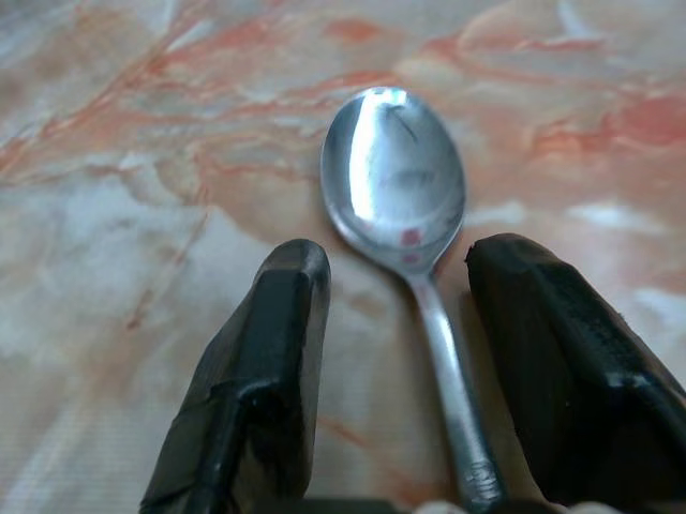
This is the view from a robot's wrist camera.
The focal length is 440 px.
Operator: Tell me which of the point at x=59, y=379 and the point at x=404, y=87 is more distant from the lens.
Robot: The point at x=404, y=87.
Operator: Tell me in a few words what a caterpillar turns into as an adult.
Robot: a butterfly or moth
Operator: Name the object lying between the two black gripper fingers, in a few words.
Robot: a spoon
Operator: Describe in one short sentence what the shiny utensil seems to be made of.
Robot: It seems to be made of polished metal, perhaps stainless steel.
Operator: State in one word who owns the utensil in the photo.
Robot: Unknown
